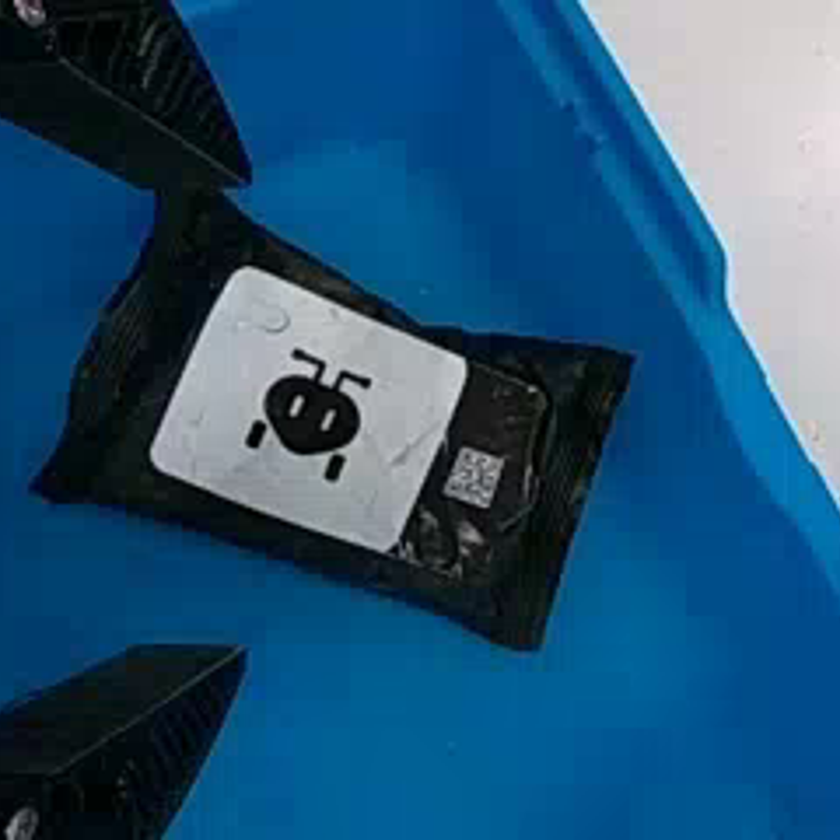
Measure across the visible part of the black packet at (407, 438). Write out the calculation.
Actual size ≈ 13.2 cm
Opposite edges: (96, 334), (581, 496)
Size in pixels = √((581 − 96)² + (496 − 334)²) = 511 px
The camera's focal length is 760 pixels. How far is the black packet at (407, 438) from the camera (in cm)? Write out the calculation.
Depth = focal length × actual size / size in pixels = 760 × 13.2 / 511 = 19.6 cm
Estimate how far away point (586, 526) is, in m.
0.244
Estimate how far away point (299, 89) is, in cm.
20.4
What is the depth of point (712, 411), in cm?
19.6
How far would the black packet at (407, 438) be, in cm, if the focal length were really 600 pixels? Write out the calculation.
Depth = focal length × actual size / size in pixels = 600 × 13.2 / 511 = 15.5 cm
